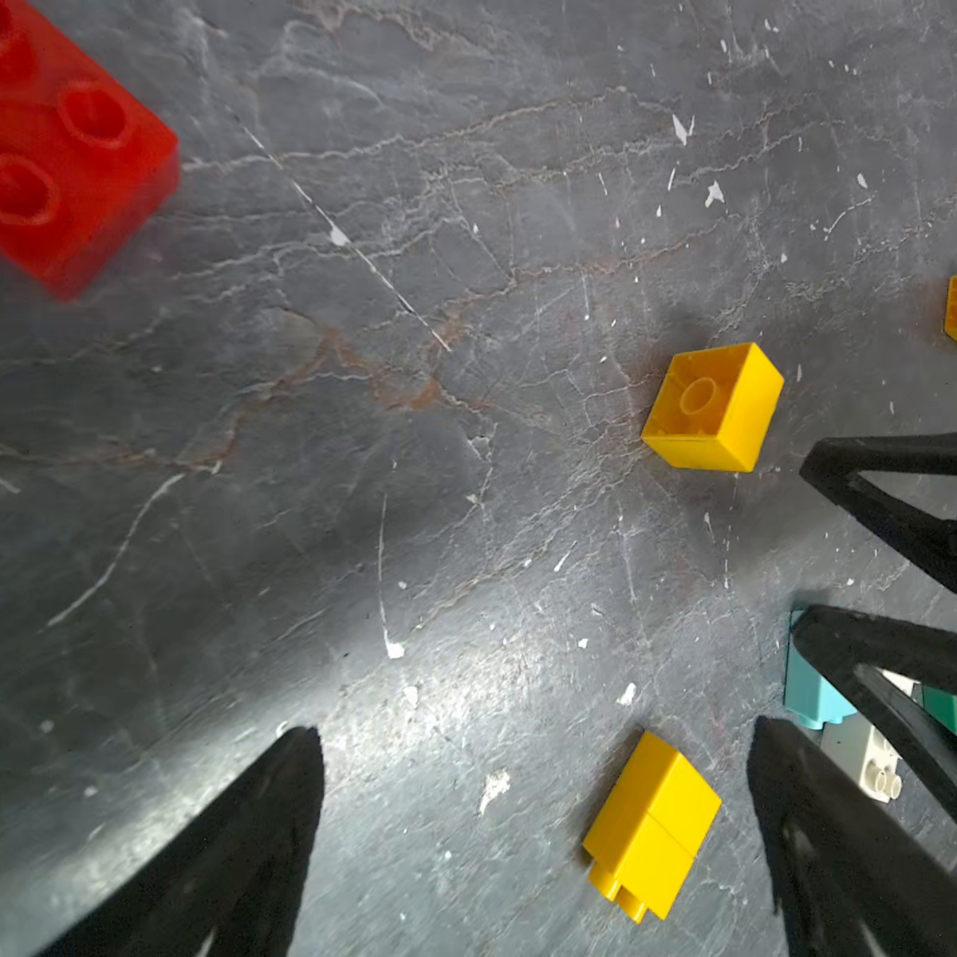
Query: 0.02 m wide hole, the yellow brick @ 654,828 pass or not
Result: no
